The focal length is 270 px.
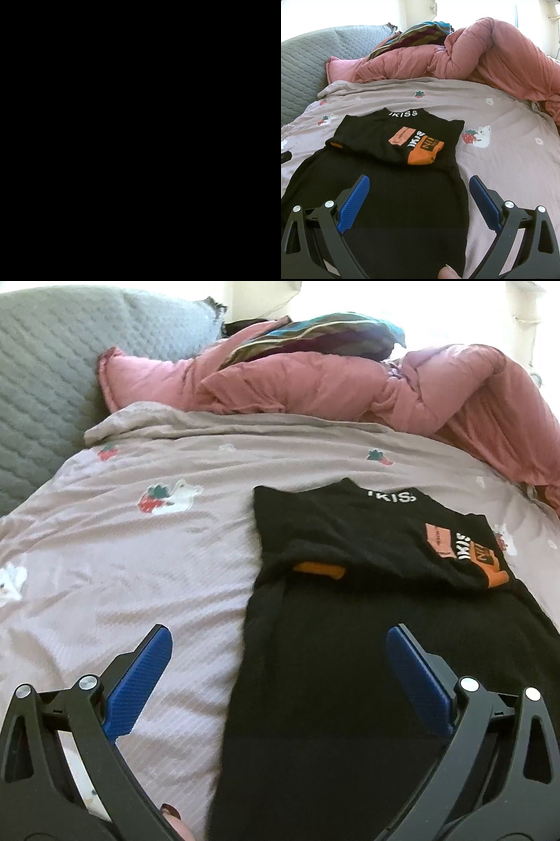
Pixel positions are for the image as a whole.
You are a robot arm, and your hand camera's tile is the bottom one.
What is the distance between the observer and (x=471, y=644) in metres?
0.20

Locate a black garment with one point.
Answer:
(386, 647)

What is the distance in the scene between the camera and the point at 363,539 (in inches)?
11.42

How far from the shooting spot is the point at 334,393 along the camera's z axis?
0.52m

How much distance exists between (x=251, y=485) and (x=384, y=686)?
0.33 metres

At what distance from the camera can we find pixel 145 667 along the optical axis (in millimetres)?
85

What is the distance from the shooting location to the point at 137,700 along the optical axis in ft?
0.25

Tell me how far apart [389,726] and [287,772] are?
79 mm

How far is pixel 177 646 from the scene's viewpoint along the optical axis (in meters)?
0.19

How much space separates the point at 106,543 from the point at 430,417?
69.9 centimetres

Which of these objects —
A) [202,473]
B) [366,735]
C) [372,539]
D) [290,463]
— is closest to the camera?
[366,735]

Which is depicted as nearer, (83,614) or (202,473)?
(83,614)

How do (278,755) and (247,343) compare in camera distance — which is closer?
(278,755)

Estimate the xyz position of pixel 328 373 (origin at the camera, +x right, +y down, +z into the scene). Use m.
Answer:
(0.117, -0.441, 0.506)

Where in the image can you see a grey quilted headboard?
[11, 397]

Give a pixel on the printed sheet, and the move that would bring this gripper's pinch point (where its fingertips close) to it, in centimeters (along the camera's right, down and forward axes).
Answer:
(106,562), offset (-20.2, -3.1, 13.2)

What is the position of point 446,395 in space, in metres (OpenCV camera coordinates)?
(0.407, -0.399, 0.458)

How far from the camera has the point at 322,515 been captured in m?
0.32

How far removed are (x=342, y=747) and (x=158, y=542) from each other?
11.05 inches

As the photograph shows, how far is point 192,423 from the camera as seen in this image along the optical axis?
0.53 meters
